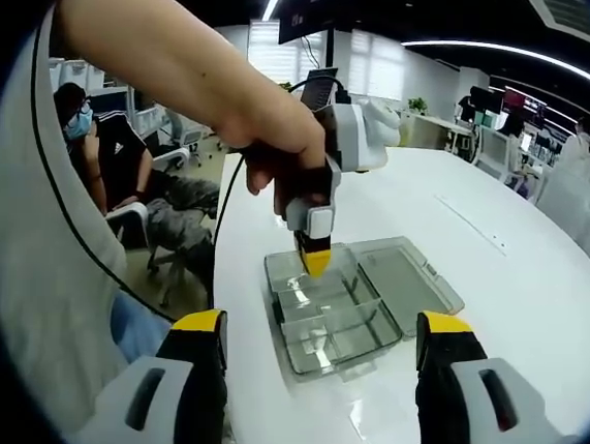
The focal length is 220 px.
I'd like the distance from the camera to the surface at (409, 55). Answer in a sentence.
The range from the camera to the surface at (409, 55) is 336.0 centimetres.
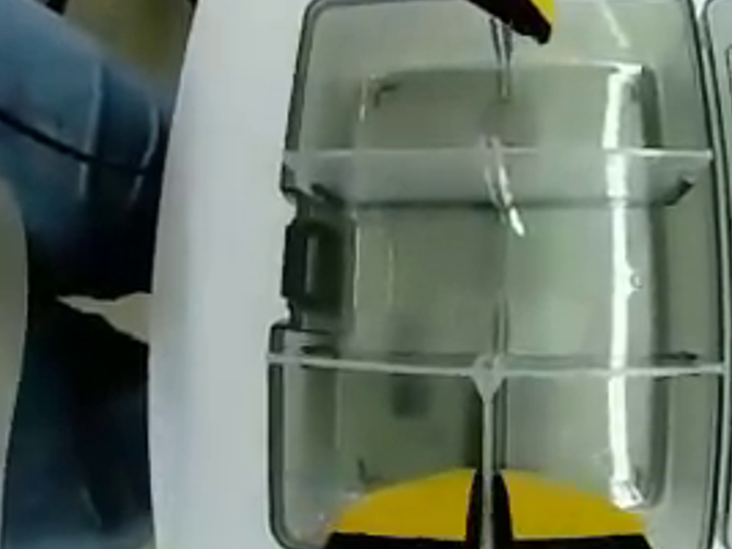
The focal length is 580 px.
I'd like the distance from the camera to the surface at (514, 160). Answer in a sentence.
The range from the camera to the surface at (514, 160) is 14.5 centimetres.
